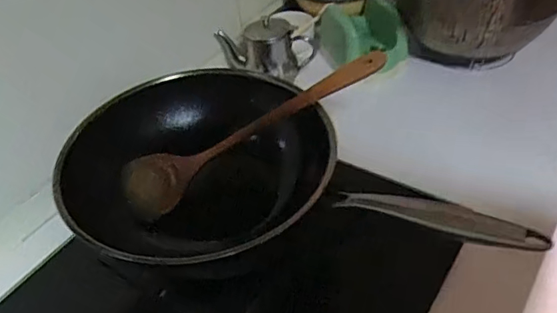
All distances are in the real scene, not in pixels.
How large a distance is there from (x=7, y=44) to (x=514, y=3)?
0.929m

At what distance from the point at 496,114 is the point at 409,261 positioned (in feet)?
2.050

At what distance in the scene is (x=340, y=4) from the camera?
0.971m

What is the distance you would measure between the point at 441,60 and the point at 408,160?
0.320m

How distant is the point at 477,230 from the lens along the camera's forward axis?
1.427ft

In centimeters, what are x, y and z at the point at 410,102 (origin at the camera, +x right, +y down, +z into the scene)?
(26.4, -10.9, 99.3)

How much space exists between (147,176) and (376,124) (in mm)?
558

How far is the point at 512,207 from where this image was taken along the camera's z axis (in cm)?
141.2

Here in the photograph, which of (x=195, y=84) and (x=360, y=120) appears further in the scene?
(x=360, y=120)

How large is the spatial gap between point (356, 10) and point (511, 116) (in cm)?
48.5

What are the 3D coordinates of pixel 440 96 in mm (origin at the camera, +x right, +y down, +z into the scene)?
(330, -123, 1015)

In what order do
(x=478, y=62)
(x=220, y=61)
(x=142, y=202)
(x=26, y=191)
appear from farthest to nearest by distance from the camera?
(x=26, y=191) > (x=220, y=61) > (x=478, y=62) > (x=142, y=202)

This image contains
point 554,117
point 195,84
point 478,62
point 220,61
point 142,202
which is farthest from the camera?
point 554,117

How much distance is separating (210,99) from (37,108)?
569 millimetres

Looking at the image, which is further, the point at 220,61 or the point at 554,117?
the point at 554,117

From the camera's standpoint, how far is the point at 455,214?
0.448m

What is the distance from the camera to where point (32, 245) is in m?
0.701

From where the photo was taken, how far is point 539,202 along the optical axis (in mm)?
1438

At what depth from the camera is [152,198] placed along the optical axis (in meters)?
0.617

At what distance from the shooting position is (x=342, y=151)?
1.100m

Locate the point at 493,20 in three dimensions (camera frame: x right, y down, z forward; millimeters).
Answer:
(320, -202, 740)

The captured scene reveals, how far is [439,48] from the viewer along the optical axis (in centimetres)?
88.2

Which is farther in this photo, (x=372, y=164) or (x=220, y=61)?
(x=372, y=164)
